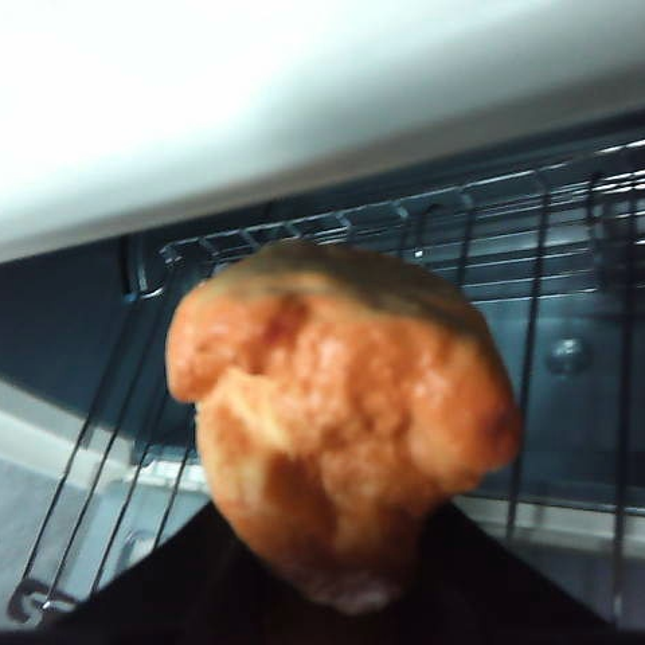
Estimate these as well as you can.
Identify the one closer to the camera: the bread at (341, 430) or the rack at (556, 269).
bread
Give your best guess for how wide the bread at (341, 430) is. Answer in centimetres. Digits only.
4.3
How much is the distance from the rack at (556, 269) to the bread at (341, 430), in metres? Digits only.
0.174
